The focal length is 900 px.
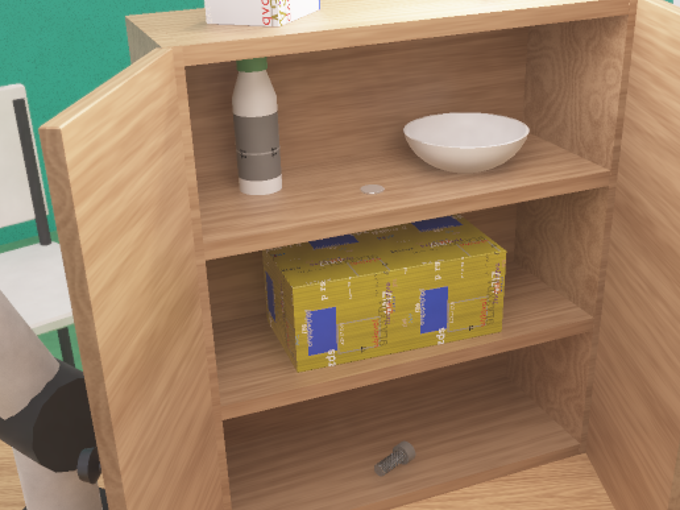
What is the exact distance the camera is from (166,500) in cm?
73.7

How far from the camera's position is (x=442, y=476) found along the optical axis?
1.04m

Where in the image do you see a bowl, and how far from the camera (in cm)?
(465, 136), 102.5 cm

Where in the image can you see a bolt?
[396,457]

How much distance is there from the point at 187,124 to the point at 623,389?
0.54m

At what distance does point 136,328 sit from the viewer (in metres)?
0.66

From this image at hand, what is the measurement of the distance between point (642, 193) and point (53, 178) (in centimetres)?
58.2

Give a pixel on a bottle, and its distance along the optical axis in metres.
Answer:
(256,129), 0.891 metres

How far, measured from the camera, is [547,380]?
1.14 m

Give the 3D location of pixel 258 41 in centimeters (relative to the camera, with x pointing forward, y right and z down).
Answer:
(76.0, -6.7, -17.7)

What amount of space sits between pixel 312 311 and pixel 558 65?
38.9cm

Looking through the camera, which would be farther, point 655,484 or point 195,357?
point 655,484

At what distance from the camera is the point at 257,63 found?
87.3cm

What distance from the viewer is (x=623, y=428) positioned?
965 millimetres

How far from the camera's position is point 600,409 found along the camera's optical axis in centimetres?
103.9

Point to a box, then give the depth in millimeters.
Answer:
(262, 1), 793 millimeters

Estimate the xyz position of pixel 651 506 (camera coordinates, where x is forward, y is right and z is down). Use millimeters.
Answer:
(896, 312, 252)

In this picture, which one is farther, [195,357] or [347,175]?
[347,175]

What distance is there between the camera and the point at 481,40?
1.03 metres

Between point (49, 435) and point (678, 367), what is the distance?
58.8cm
